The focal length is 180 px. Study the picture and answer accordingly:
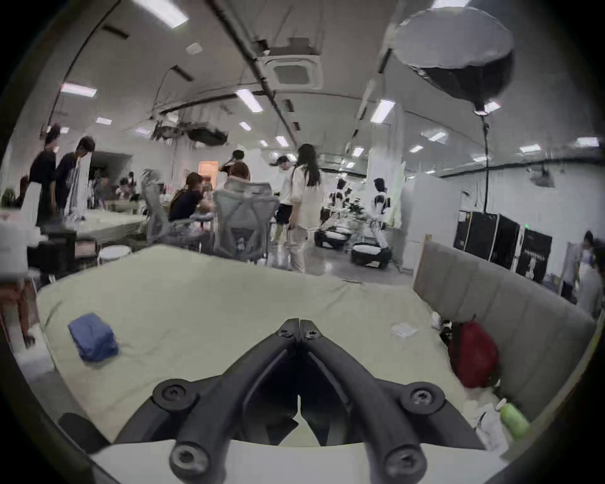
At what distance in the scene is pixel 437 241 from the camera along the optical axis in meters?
2.600

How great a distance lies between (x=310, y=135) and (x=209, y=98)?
15.523ft

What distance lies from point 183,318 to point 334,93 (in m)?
6.927

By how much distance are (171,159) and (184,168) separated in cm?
76.9

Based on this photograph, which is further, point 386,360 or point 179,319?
point 179,319

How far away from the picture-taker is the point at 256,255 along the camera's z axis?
4.892ft

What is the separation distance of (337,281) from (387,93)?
615.2 centimetres

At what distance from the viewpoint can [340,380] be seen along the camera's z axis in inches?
2.25

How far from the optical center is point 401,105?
4343 mm

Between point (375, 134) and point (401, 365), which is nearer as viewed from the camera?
point (401, 365)

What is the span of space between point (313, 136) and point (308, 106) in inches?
62.98

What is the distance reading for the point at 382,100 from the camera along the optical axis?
2.759m

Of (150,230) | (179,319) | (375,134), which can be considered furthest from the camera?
(375,134)

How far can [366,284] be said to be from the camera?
42.26 inches

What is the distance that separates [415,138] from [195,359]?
8008mm

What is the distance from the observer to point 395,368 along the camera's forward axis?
424mm

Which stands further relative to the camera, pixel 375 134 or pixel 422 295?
pixel 375 134

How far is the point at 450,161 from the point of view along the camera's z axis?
18.155ft

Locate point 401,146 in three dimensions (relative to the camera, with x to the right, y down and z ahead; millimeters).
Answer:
(3325, -3218, 4851)

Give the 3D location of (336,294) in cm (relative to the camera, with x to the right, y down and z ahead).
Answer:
(17.7, 27.4, 91.1)

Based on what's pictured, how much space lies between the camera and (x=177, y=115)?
15.520ft

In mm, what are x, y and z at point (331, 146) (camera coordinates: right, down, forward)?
(1269, -4280, 7194)

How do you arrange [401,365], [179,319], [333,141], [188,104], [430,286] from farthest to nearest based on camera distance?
[333,141] → [188,104] → [430,286] → [179,319] → [401,365]
